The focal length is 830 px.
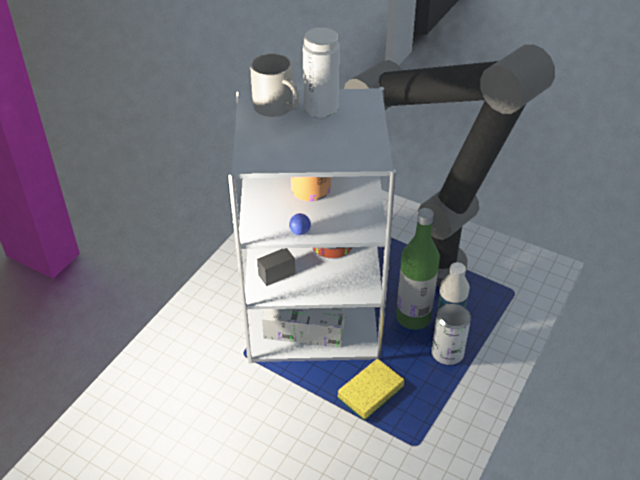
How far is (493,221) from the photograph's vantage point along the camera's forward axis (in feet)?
10.820

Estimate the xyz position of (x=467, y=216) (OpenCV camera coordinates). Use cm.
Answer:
(31.2, -5.0, 174.8)

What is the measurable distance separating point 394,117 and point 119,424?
8.202ft

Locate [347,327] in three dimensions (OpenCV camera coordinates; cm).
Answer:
(5.9, 18.6, 175.9)

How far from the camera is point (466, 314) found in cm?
163.7

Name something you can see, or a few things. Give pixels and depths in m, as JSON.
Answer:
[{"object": "mug", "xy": [273, 87], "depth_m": 1.428}, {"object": "sponge", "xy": [370, 389], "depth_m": 1.624}]

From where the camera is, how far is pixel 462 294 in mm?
1670

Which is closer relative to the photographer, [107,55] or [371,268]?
[371,268]

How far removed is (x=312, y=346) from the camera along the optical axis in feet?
5.650

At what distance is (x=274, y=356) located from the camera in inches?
67.07

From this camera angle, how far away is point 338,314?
1.701 metres

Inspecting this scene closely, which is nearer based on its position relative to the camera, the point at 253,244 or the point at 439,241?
the point at 253,244

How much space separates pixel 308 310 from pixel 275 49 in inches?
108.96

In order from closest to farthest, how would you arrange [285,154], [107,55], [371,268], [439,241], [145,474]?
[285,154] < [145,474] < [371,268] < [439,241] < [107,55]

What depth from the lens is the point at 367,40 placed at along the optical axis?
14.082 feet

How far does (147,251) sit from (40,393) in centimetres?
70.5

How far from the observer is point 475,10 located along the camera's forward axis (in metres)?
4.515

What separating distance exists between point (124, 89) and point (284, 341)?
8.460 feet
